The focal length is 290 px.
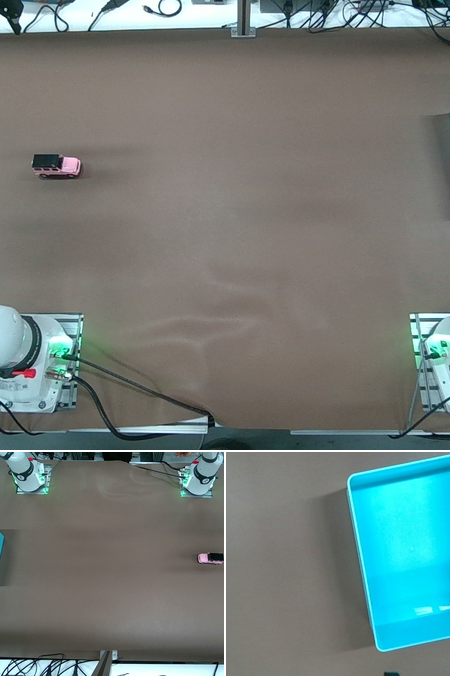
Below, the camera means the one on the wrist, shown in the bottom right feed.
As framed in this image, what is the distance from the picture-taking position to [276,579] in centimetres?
60.3

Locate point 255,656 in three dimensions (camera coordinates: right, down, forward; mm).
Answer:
(-180, 202, 623)

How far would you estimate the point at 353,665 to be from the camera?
645 millimetres

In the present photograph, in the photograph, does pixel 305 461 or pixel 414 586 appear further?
pixel 414 586

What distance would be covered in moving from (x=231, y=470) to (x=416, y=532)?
393mm

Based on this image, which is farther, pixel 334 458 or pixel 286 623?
pixel 286 623

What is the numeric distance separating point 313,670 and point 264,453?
466 millimetres

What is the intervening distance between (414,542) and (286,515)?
270mm

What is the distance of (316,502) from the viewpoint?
0.59 m

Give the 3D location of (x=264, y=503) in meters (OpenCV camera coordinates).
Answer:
(-0.147, -0.121, 0.580)

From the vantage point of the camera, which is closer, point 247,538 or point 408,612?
point 247,538

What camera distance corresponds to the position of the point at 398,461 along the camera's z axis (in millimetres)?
591

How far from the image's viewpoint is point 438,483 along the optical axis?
1.983ft

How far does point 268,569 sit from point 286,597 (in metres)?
0.07

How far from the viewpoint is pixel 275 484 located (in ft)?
1.89

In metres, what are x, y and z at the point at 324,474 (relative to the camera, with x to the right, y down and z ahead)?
(-0.028, -0.176, 0.582)

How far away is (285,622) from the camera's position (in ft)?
2.03

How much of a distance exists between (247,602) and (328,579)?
0.18 m

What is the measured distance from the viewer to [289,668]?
634 mm

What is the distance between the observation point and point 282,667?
0.63 meters

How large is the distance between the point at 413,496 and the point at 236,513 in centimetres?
35.8
